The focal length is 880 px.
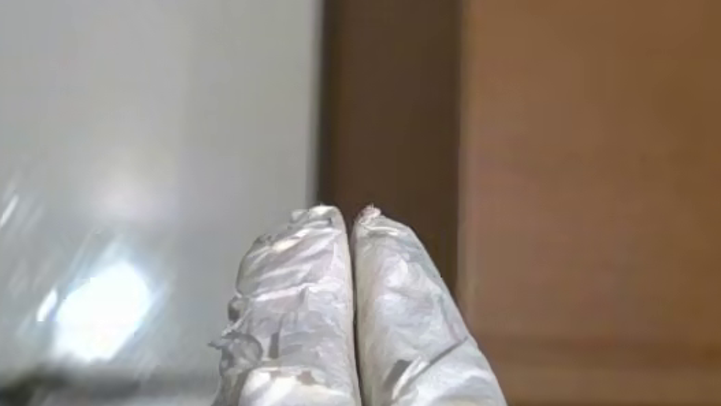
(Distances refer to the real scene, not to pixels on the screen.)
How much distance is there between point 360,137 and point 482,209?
0.360 feet

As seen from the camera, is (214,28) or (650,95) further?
(214,28)

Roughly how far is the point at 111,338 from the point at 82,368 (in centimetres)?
1.9

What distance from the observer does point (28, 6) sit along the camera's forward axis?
1.344 ft

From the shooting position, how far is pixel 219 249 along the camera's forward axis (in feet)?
1.376

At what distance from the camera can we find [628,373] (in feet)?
1.046

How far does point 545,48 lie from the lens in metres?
0.330

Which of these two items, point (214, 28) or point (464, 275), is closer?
point (464, 275)

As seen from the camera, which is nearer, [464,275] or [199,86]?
[464,275]

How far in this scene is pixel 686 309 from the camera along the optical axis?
334mm

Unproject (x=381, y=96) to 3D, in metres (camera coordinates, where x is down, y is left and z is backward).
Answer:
(-0.045, -0.008, -0.387)

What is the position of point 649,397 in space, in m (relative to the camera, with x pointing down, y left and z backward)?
(0.070, -0.102, -0.320)

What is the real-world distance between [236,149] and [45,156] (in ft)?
0.297

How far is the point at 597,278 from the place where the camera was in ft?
1.054

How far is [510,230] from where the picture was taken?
1.021 feet

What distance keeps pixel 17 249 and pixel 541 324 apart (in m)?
0.230

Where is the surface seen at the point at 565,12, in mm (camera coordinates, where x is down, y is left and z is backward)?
(-67, -73, -336)

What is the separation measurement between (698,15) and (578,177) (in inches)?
3.46

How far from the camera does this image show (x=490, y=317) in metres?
0.302

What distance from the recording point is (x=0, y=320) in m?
0.376

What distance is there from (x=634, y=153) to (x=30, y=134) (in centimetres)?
25.8
